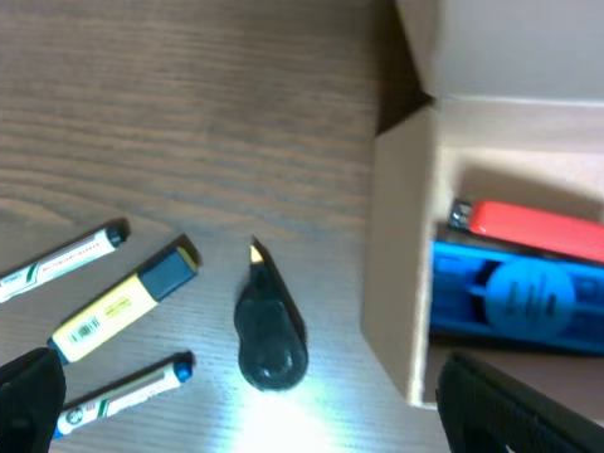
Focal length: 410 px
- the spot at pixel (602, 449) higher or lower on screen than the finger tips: lower
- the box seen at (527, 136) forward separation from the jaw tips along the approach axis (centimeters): 16.3
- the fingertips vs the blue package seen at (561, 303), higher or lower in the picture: lower
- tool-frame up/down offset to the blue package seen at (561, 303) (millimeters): 76 down
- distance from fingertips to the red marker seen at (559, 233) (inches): 8.9
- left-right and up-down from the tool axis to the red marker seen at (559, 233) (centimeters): 17.8 right and 3.2 down
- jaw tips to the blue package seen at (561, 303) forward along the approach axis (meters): 0.128
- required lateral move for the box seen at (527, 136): right
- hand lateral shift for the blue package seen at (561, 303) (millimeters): 190 right
